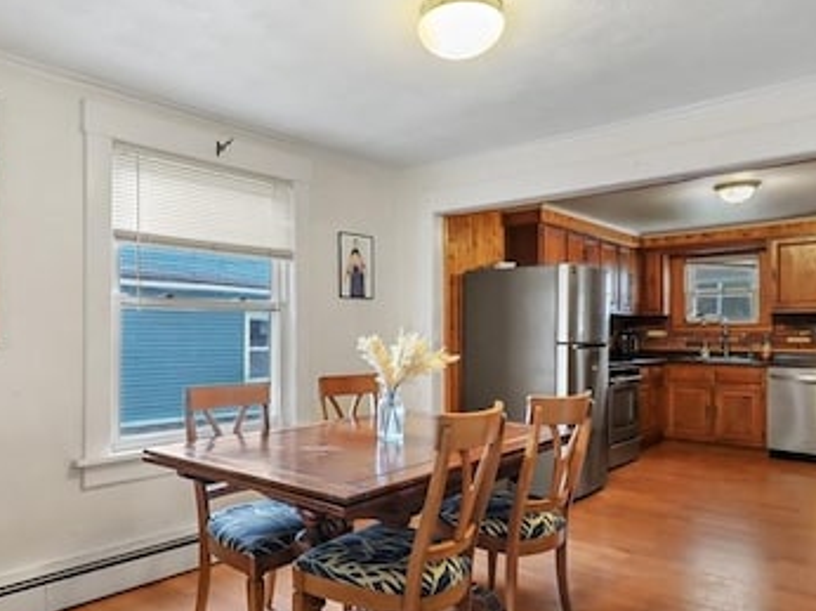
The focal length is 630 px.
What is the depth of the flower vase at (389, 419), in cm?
252.3
